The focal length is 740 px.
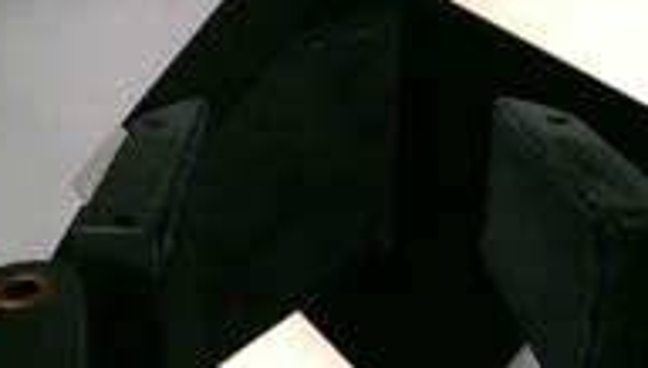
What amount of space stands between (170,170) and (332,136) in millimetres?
141

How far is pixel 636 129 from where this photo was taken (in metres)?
0.196

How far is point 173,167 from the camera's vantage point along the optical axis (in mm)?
88

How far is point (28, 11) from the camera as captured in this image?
1.029ft

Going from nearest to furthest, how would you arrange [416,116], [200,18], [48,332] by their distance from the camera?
[48,332] → [416,116] → [200,18]

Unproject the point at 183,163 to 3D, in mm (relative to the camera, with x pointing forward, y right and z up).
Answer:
(90, -17, 3)

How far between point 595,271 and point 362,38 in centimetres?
16.8

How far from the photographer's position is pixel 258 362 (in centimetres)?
22.0

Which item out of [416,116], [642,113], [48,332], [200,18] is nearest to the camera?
[48,332]

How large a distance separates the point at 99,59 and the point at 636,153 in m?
0.199

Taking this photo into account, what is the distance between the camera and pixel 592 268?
77 millimetres

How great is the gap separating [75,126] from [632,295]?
24.4cm

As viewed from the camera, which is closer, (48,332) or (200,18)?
(48,332)

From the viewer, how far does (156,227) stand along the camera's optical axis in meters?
0.075

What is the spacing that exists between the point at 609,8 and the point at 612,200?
0.491 feet

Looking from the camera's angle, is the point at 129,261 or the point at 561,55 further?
the point at 561,55

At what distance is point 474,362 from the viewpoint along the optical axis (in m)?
0.196

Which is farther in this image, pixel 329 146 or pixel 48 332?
pixel 329 146

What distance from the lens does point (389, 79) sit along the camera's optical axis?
0.740 ft

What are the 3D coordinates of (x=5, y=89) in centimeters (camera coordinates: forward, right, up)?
(30.4, -13.6, 4.0)

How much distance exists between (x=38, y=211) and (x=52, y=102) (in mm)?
45

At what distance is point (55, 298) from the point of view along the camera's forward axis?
0.069m

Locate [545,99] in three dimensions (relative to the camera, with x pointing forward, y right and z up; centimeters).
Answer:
(20.9, 6.2, 2.4)
